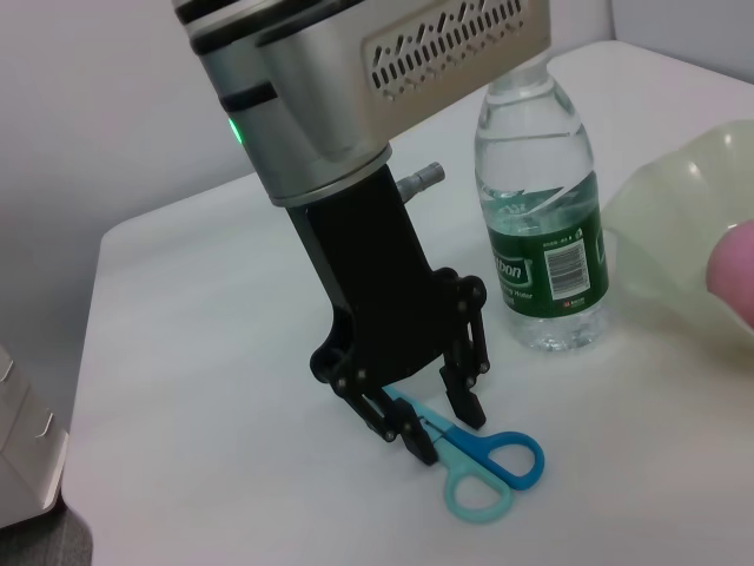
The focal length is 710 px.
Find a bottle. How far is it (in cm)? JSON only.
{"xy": [541, 225], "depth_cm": 35.6}
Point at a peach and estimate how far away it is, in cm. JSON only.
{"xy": [734, 270], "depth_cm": 34.9}
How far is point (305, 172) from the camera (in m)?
0.258
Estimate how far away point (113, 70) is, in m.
0.685
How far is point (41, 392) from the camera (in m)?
0.836
